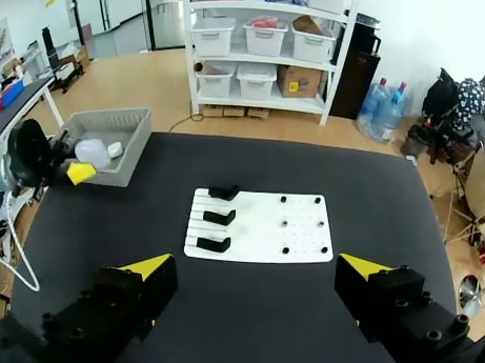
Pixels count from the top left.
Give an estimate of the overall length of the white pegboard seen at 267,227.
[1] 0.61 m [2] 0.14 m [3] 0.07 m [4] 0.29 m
[4] 0.29 m
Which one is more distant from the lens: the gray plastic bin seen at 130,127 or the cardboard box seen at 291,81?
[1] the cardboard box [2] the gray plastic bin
[1] the cardboard box
